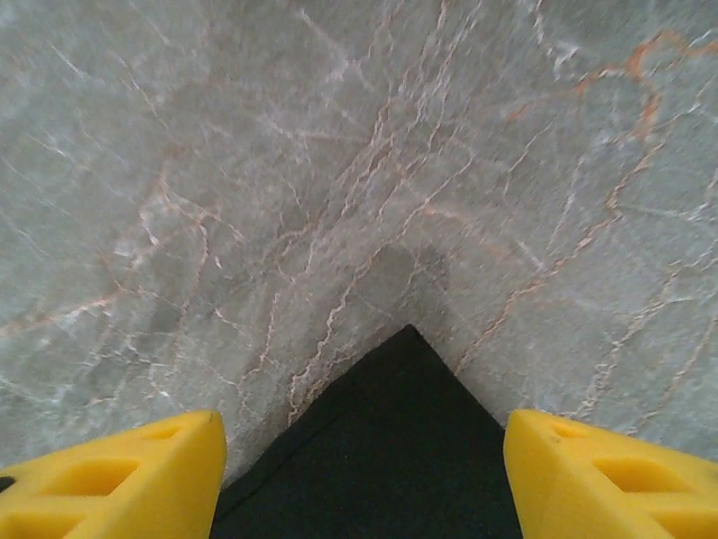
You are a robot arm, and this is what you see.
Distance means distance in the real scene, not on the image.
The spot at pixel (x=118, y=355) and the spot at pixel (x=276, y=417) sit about 4.9 cm from each other.
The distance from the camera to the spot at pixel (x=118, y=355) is 12.5 cm.
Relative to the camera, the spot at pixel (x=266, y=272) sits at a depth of 12.3 cm.
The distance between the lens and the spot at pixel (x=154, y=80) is 12.8 cm.
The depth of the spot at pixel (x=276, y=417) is 12.2 cm.
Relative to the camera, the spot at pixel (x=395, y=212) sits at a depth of 12.1 cm.
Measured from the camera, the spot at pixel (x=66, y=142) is 12.9 cm away.
